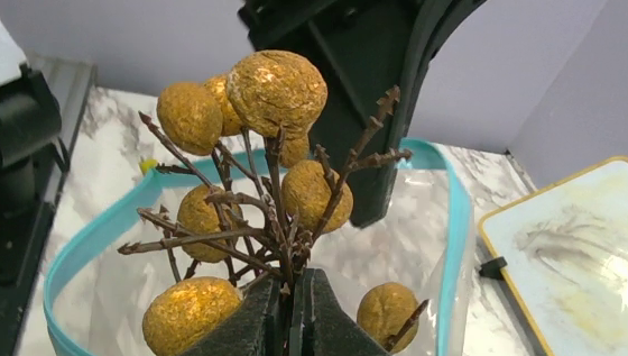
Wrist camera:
The distance from the camera to the surface at (213, 309) comes out to 10.4 cm.
The distance from the camera to the surface at (190, 148) comes out to 14.3 cm.
The distance from the camera to the surface at (28, 106) comes out to 40.9 cm.
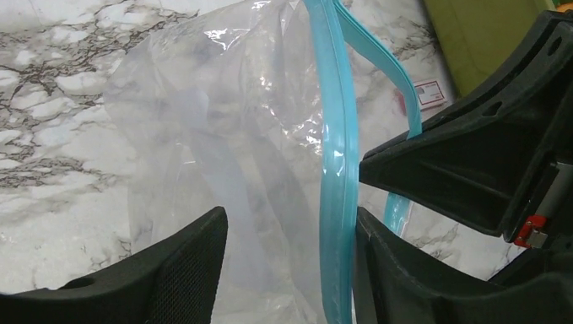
The distance from the camera to the surface at (18, 37) comes out to 32.5 cm.
The distance from the camera to the surface at (113, 272) comes out to 8.3 cm.
The distance from the camera to the surface at (355, 13) comes out to 47.9 cm.
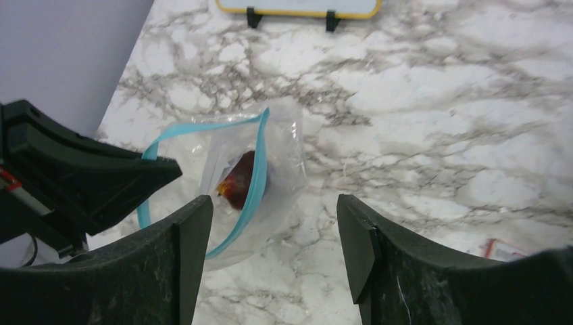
The distance from the camera to the surface at (434, 214) comes out to 36.2 cm.
The distance from the camera to the surface at (262, 240) comes out to 42.2 cm.
The distance from the camera to the surface at (364, 40) comes out to 44.9 cm.
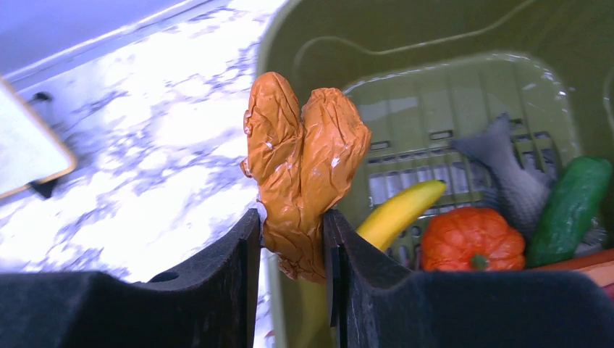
The distance from the camera to the surface at (465, 239) comes out to 25.0 cm.
The distance from the camera to the surface at (38, 173) comes out to 41.5 cm.
The distance from the camera to the surface at (209, 119) comes out to 40.9 cm.
